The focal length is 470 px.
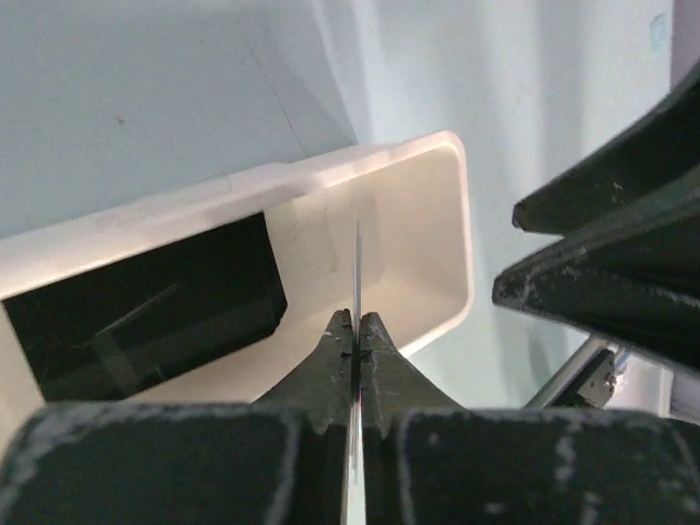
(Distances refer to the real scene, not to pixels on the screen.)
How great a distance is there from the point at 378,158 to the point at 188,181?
8.4 centimetres

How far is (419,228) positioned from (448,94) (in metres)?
0.097

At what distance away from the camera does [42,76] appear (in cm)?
16.7

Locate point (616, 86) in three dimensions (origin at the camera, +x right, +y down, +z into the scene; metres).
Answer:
(0.240, -0.158, 0.413)

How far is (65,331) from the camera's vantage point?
156 millimetres

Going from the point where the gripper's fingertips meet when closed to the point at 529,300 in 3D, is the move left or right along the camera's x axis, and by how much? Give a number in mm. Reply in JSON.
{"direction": "right", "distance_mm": 61}

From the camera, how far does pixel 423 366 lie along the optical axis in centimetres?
33.1

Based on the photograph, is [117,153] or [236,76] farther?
[236,76]

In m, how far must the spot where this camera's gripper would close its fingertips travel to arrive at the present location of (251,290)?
0.063

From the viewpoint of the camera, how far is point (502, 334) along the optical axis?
38.7 centimetres

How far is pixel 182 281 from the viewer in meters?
0.176

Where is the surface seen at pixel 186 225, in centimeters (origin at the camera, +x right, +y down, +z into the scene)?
(-5.0, -1.1, 14.6)

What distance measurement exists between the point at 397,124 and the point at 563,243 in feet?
0.462

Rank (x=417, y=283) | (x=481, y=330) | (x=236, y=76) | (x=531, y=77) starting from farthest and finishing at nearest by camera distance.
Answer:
1. (x=481, y=330)
2. (x=531, y=77)
3. (x=417, y=283)
4. (x=236, y=76)

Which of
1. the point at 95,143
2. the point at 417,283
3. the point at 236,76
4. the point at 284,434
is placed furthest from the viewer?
the point at 417,283

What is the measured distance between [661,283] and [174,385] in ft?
0.584

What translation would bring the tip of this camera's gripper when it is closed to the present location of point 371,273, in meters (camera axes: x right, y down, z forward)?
(0.010, -0.012, 0.126)

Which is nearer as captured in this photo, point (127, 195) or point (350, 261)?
point (127, 195)

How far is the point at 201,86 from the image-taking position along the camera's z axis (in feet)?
0.654

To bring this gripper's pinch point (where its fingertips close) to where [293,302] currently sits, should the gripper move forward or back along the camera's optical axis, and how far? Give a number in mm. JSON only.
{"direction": "forward", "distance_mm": 96}

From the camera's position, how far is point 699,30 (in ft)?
1.505

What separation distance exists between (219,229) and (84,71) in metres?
0.074

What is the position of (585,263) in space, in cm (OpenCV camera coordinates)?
(7.7, 0.0, 15.1)

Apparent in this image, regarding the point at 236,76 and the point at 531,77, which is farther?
the point at 531,77

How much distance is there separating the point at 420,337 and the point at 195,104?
14.4 cm

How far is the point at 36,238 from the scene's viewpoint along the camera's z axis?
0.173 metres

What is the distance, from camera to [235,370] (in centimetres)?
20.3
